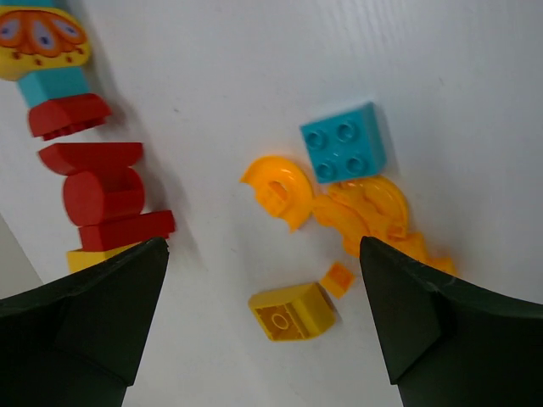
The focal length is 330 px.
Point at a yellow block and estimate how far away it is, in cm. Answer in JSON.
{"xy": [297, 313], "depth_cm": 21.9}
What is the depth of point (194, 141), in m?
0.230
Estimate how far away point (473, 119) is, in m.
0.138
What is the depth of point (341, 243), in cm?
20.1
